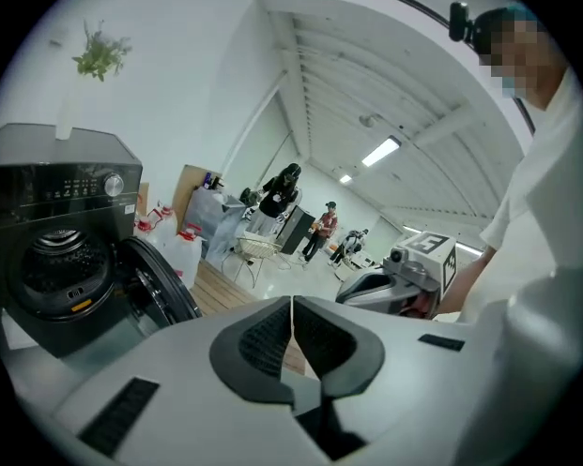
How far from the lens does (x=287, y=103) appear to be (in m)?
2.040

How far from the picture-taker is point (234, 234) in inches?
77.63

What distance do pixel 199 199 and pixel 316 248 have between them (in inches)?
101.78

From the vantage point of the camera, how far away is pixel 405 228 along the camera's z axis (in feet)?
14.300

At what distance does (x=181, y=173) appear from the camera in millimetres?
1143

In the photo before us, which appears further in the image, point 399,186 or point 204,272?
point 399,186

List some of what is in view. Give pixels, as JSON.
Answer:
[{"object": "machine", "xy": [57, 245]}]

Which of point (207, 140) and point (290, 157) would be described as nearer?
point (207, 140)

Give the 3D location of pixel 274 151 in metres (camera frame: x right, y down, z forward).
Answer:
(-0.410, -1.985, 3.136)

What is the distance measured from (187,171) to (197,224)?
60.5 cm

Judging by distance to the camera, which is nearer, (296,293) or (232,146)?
(232,146)

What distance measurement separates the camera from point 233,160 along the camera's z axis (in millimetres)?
2043

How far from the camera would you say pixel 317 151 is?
421.8 cm

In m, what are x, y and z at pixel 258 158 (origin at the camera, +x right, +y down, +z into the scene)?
(-0.692, -1.564, 2.736)

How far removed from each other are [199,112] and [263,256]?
163.5cm

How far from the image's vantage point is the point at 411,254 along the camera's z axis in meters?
0.175

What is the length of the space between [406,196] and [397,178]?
76.2cm

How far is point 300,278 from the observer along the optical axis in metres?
2.639
